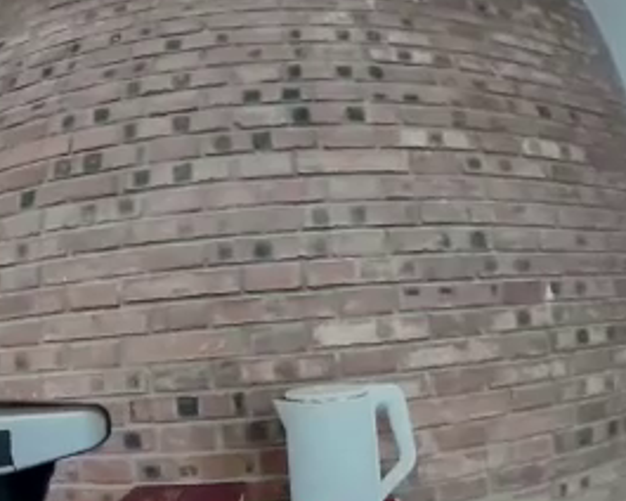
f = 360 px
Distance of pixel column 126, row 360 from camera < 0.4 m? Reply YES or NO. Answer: NO
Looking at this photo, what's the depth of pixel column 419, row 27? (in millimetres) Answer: 882 mm
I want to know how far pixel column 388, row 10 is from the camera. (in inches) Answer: 35.0 in
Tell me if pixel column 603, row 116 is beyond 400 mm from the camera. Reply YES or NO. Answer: YES
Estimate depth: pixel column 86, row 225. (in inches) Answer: 26.9 in
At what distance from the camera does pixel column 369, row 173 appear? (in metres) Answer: 0.753 m
